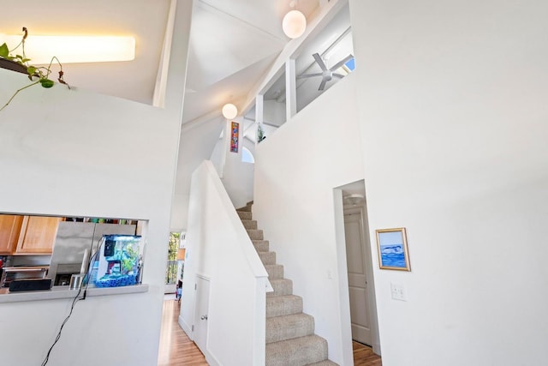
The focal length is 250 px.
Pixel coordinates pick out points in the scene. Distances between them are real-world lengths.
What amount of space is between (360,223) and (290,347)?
7.05 feet

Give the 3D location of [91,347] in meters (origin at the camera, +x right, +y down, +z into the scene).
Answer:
(-1.34, 1.21, 1.84)

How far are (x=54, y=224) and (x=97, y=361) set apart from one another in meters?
1.60

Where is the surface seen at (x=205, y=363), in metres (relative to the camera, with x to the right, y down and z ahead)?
(-0.84, 2.21, 3.06)

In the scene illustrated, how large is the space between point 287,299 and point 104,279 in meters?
2.08

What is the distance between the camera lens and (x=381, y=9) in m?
2.30

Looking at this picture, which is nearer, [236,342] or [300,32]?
[236,342]

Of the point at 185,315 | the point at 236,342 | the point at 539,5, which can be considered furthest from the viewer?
the point at 185,315

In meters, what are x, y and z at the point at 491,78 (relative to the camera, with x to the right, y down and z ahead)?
(1.34, -0.64, 1.54)

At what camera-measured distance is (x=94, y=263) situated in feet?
6.60

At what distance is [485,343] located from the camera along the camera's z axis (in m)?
1.43

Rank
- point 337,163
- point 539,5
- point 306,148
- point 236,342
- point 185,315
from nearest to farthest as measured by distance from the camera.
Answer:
point 539,5, point 236,342, point 337,163, point 306,148, point 185,315

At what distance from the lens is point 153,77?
4559mm

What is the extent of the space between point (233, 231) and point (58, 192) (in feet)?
5.14

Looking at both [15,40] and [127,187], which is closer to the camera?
[127,187]

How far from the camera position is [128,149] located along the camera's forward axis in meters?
2.22

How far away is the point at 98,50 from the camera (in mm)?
3293

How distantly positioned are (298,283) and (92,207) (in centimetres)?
256

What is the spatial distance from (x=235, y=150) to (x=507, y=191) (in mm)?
5401

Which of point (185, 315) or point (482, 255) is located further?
point (185, 315)

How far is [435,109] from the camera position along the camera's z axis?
5.93 ft

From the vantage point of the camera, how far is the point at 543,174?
4.29 ft

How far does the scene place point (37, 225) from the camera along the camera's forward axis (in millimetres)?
3080
